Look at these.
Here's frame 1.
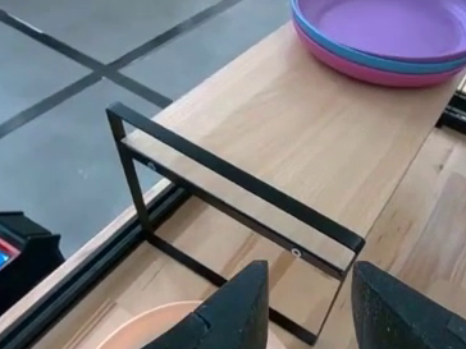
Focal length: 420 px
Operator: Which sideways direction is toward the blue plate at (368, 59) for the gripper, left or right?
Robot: Right
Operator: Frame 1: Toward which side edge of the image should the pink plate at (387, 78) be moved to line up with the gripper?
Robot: Left
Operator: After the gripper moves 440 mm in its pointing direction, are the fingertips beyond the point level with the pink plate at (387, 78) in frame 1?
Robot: Yes
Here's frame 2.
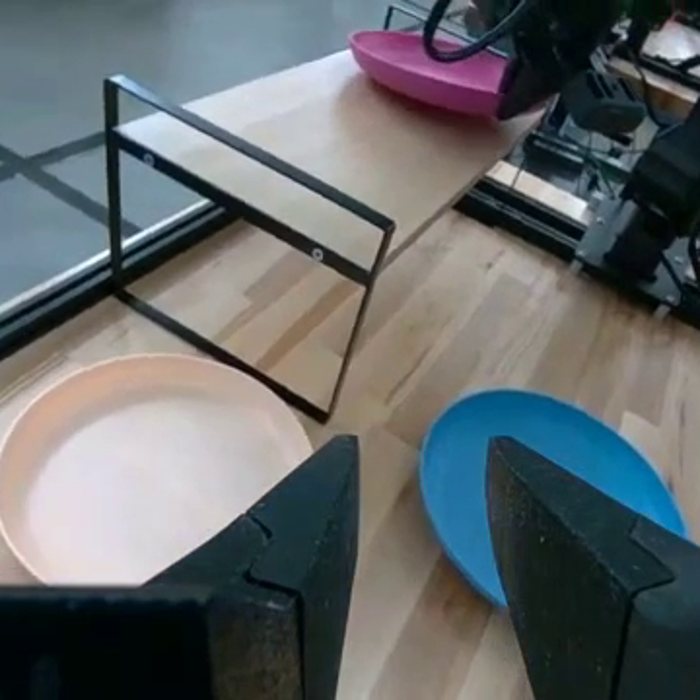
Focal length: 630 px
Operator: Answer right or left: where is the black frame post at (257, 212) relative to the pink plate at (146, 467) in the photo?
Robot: Right
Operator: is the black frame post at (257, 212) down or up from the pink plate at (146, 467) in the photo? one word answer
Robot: Up
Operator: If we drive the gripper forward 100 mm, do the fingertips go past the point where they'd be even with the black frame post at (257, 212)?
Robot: No
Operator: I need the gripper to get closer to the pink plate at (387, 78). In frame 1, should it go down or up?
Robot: Up
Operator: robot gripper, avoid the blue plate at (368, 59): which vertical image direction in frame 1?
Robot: Down
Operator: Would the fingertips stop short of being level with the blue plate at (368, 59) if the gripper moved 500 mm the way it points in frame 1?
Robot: No
